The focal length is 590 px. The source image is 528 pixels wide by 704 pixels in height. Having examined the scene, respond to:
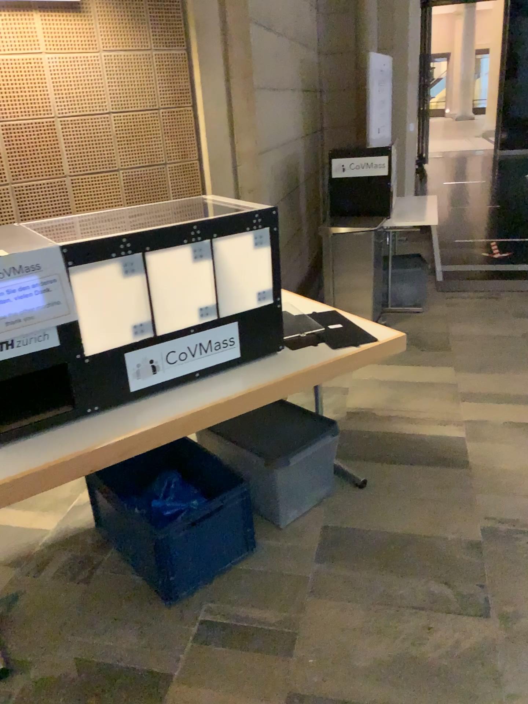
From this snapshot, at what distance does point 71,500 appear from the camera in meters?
2.56

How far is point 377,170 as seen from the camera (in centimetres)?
433

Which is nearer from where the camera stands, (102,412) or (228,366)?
(102,412)

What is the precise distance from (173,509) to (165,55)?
208 cm

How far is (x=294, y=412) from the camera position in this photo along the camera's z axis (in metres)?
2.54

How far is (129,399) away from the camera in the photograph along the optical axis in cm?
181

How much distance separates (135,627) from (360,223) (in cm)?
325

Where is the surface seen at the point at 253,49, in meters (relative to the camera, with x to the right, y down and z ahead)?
(-0.07, -2.03, 4.03)

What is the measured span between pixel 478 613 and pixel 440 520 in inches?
18.4

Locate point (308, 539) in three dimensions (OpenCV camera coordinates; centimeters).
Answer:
(17, 75, 226)

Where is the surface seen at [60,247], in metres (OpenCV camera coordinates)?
(-0.54, -0.26, 1.57)

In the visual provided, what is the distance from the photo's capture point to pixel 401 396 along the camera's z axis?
3.26 m

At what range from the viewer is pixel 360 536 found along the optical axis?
225 centimetres

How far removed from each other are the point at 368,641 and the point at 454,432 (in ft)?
4.40

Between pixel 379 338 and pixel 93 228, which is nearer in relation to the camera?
pixel 93 228

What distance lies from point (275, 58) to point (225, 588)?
12.2ft

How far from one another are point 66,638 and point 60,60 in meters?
2.26

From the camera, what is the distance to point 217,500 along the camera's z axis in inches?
81.7

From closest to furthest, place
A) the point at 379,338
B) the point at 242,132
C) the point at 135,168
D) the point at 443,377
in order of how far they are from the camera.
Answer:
the point at 379,338 < the point at 135,168 < the point at 242,132 < the point at 443,377

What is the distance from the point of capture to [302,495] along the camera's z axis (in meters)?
2.39

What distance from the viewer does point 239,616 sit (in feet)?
6.36

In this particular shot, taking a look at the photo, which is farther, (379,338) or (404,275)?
(404,275)

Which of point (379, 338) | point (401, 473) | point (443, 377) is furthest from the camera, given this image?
point (443, 377)
